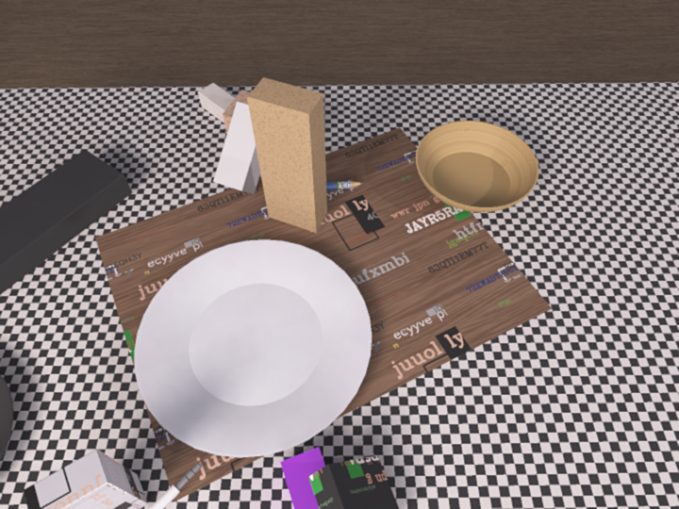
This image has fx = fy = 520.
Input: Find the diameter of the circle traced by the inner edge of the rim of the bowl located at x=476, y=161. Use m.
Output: 0.162
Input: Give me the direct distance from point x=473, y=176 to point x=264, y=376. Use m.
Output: 0.404
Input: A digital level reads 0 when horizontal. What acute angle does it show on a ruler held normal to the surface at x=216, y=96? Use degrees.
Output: 89
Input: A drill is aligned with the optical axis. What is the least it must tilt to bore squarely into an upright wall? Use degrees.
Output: 56
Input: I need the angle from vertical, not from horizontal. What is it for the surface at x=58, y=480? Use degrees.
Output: 90
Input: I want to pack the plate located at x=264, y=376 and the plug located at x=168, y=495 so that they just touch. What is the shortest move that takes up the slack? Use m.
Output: 0.015
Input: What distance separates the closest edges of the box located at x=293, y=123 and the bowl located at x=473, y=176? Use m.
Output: 0.129
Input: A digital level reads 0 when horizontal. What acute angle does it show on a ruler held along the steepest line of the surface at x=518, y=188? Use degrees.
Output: 45
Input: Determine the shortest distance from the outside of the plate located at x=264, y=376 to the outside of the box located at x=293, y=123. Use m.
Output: 0.037
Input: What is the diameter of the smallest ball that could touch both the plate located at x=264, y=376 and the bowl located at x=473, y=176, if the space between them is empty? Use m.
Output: 0.162
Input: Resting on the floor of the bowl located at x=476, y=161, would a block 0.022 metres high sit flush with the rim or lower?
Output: yes
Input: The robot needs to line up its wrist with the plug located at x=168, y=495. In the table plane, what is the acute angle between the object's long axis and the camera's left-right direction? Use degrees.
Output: 48
